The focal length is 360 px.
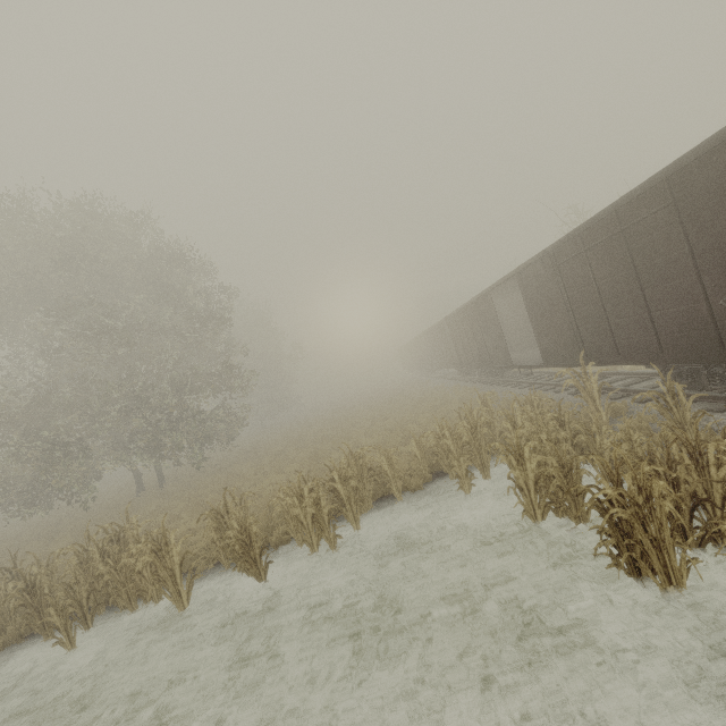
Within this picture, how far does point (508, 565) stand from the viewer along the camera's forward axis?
6258 millimetres

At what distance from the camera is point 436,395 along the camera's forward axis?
25219 millimetres

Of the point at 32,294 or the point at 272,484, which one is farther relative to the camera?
the point at 32,294

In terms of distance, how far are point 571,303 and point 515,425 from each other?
14.2ft

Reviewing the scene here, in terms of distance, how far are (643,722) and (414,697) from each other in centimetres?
238

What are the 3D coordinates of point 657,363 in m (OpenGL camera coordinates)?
(6.52, -0.01, -8.04)

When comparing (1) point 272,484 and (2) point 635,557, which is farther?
(1) point 272,484

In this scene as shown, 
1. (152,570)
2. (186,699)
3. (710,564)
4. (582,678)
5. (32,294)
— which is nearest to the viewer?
(582,678)

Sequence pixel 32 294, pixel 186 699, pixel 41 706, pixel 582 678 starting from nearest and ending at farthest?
pixel 582 678, pixel 186 699, pixel 41 706, pixel 32 294

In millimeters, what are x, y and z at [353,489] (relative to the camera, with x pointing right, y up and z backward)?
(-255, -3348, -9609)

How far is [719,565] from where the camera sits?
16.2ft

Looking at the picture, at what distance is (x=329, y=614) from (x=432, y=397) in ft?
60.8

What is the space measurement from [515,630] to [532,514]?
7.56ft

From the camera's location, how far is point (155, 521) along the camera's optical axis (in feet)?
43.5

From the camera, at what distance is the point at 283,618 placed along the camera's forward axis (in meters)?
6.66

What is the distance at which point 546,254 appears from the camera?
10828 mm

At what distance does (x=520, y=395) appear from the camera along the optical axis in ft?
52.0

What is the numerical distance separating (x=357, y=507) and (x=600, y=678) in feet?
17.9

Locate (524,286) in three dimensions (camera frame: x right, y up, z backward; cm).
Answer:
(566, 268, -1271)

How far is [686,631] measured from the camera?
4215 millimetres

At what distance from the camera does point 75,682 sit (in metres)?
6.64
